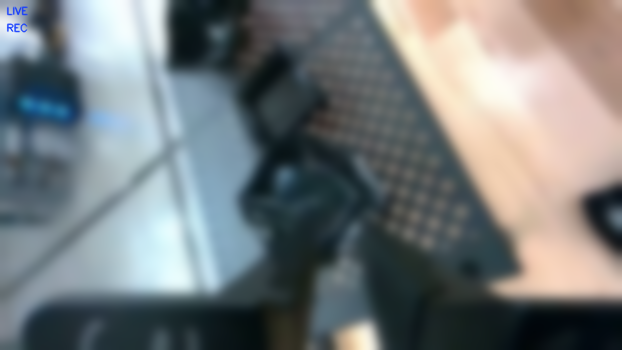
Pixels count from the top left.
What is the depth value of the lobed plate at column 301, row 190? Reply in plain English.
The depth at the lobed plate at column 301, row 190 is 203 millimeters.
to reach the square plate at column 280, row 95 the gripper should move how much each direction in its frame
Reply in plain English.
Relative to the gripper's fingertips, the square plate at column 280, row 95 is positioned 36 millimeters left, 32 millimeters up and 150 millimeters forward.
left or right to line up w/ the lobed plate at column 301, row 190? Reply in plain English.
To line up with the lobed plate at column 301, row 190, the gripper must shift left.
